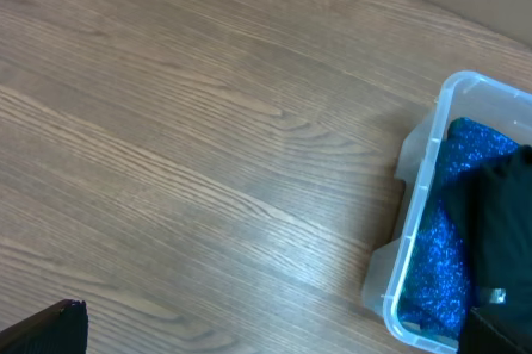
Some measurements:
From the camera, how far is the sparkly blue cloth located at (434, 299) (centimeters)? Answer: 35.7 cm
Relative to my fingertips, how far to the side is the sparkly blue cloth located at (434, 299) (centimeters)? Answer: 15.2 cm right
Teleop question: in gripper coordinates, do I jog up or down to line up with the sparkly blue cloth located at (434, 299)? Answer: down
